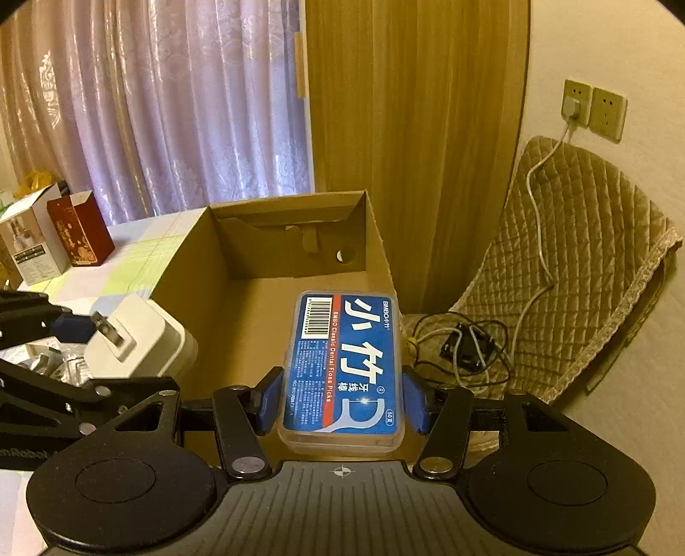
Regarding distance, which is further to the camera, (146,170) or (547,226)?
(146,170)

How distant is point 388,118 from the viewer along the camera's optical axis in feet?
1.940

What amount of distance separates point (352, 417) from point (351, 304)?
0.054 metres

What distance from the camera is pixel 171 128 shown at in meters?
1.201

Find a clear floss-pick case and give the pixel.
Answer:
(347, 364)

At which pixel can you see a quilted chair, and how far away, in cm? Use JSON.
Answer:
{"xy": [578, 265], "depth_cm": 44.4}

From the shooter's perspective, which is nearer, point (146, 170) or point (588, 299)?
point (588, 299)

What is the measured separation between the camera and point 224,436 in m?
0.067

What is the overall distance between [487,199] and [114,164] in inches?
62.88

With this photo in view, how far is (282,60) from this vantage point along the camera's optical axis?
107.9 centimetres

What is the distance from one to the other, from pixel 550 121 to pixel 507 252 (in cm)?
32.4

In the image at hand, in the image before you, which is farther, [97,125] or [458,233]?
[97,125]

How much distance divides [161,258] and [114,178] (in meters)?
1.179

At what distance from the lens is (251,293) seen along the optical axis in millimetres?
444

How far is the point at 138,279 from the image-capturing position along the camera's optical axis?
1.589 ft

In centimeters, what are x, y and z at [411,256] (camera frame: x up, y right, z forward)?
(10.7, 19.1, 84.6)

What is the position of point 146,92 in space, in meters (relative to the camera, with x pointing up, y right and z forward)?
(0.939, -0.892, 1.048)

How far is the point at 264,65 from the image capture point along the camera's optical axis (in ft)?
3.567

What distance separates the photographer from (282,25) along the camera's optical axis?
0.970 meters
